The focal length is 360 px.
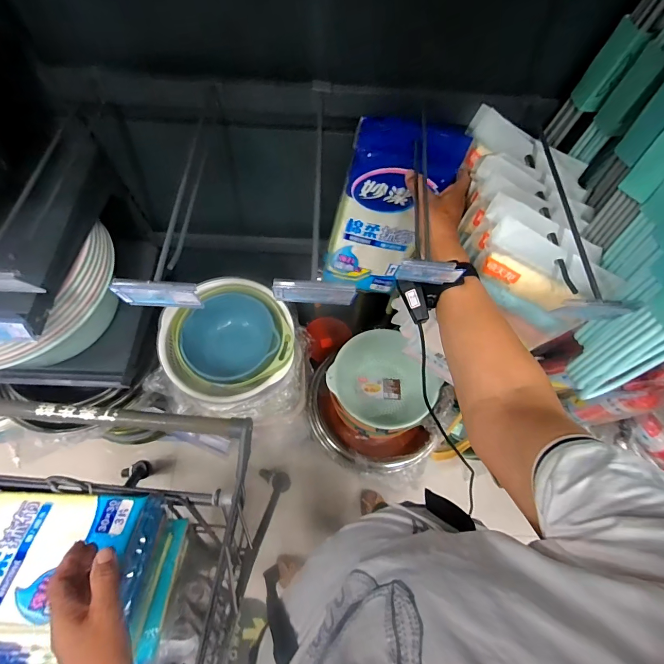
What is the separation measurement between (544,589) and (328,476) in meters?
1.114

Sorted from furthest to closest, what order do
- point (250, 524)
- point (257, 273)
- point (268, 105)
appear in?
point (250, 524) > point (257, 273) > point (268, 105)

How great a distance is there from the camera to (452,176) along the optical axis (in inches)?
22.77

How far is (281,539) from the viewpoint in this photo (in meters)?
1.423

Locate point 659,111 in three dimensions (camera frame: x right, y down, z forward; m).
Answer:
(0.349, -0.235, 0.386)

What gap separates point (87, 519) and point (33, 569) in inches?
3.01

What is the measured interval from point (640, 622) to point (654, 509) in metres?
0.072

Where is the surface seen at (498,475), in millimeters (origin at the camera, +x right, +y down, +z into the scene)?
(164, 141, 356)

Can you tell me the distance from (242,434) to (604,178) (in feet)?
2.008

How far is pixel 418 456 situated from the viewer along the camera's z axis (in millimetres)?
954

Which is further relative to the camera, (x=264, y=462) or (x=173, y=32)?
(x=264, y=462)

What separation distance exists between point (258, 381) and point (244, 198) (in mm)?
403

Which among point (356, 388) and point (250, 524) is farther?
point (250, 524)

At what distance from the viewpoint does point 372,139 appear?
539 millimetres

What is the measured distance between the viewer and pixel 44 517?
0.525 m

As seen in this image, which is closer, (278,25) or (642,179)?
(642,179)

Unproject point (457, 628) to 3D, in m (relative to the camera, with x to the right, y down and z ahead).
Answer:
(0.078, 0.184, 0.224)

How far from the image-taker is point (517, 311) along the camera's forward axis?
0.516 metres

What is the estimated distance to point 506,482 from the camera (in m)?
0.343

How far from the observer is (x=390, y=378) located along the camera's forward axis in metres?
1.032

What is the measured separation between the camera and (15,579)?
0.473m

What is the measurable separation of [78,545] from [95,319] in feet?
1.610

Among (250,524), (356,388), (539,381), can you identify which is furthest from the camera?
(250,524)
